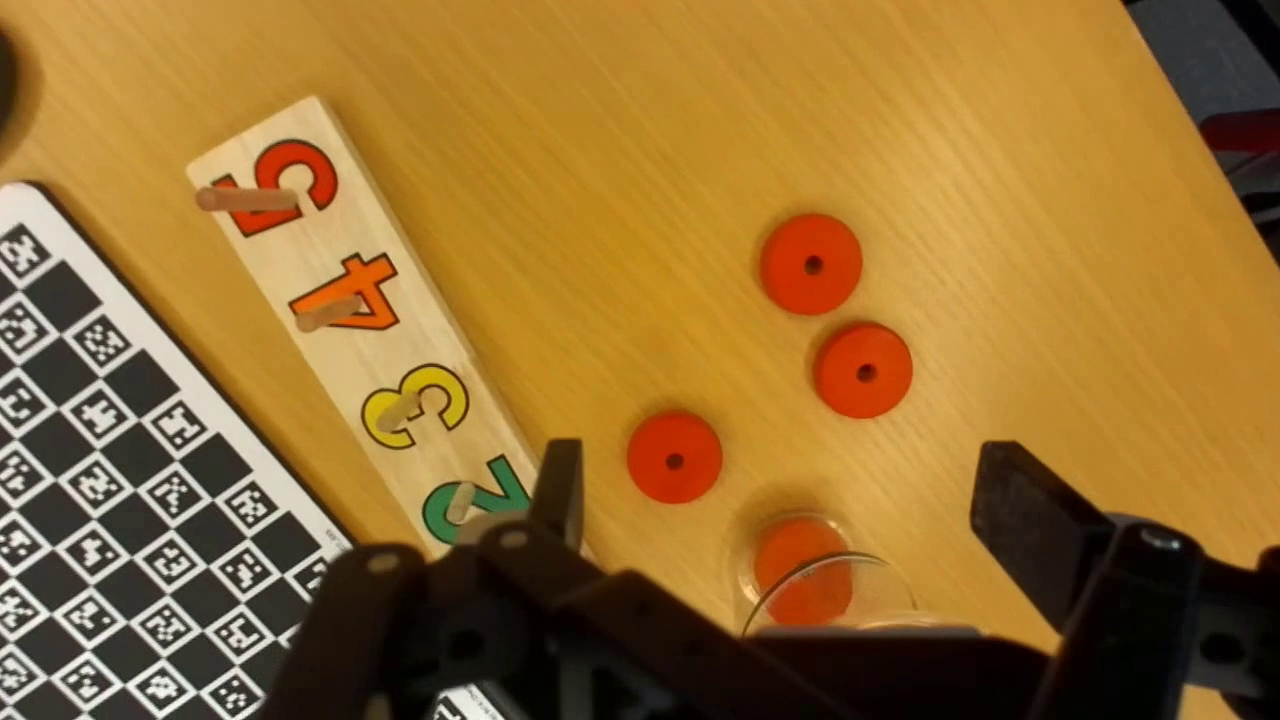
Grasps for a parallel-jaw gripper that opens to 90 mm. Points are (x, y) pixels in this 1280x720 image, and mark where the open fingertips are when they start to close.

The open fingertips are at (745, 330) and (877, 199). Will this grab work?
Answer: Yes

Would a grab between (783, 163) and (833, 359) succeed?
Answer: No

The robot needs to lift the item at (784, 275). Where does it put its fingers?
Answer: [[770, 333], [844, 189]]

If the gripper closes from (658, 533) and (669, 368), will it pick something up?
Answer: Yes

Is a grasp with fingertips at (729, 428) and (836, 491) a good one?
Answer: No

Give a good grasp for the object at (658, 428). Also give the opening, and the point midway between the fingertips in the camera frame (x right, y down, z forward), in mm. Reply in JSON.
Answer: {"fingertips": [[602, 452], [745, 454]], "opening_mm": 57, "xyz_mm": [12, 35, 288]}

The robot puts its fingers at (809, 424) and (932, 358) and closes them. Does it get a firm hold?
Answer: Yes

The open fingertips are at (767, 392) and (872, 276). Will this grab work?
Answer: No

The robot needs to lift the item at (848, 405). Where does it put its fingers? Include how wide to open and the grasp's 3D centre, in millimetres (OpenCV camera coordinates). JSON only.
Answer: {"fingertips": [[808, 425], [912, 310]], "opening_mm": 58, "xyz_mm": [83, 2, 281]}

